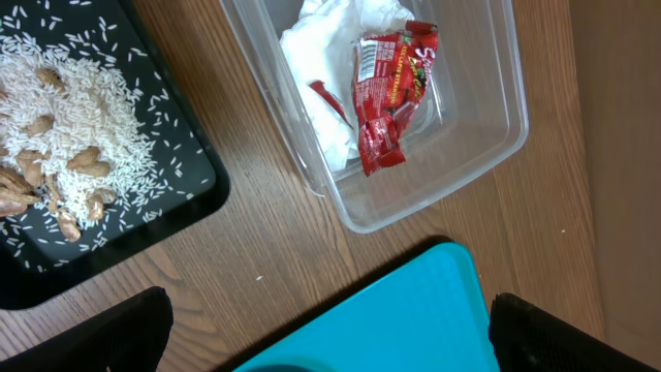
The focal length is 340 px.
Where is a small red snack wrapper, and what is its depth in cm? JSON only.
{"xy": [396, 56], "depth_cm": 26.7}
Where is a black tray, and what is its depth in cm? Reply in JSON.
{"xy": [63, 264], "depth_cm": 27.4}
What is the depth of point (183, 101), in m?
0.28
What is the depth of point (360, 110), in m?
0.29
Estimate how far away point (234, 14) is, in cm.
27.8
